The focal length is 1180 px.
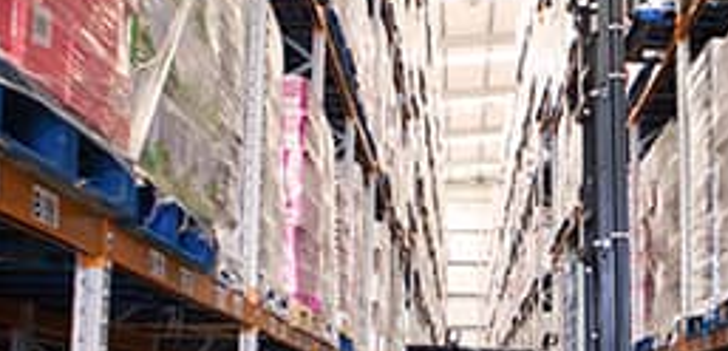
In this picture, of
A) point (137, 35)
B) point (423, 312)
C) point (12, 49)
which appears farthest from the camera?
point (423, 312)

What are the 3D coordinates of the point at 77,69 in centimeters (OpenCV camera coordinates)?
(-58, -22, 258)

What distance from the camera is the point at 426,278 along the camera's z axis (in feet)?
70.8

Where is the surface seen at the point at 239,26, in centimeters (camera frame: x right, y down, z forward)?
(-43, -53, 436)

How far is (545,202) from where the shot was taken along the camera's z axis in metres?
14.6

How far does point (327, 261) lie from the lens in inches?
268

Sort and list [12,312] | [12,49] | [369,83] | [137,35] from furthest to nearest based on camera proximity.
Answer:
1. [369,83]
2. [12,312]
3. [137,35]
4. [12,49]

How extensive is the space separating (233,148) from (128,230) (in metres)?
1.19

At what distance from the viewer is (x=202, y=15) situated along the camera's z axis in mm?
3758

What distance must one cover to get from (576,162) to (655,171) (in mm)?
2437

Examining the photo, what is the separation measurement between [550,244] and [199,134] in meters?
9.38

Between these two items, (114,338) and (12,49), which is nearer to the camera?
(12,49)

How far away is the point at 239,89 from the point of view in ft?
14.4

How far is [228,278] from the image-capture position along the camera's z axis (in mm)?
4342

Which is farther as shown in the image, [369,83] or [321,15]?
[369,83]

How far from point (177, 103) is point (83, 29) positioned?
906mm

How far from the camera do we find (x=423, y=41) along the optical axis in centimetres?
1753

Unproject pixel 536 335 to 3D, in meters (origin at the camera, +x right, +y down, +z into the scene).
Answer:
(2.40, 2.23, 16.21)

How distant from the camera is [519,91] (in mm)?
18490

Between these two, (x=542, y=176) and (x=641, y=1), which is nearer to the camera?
(x=641, y=1)

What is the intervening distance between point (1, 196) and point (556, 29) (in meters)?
9.54

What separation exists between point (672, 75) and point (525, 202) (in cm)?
1015

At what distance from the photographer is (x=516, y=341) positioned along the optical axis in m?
20.9
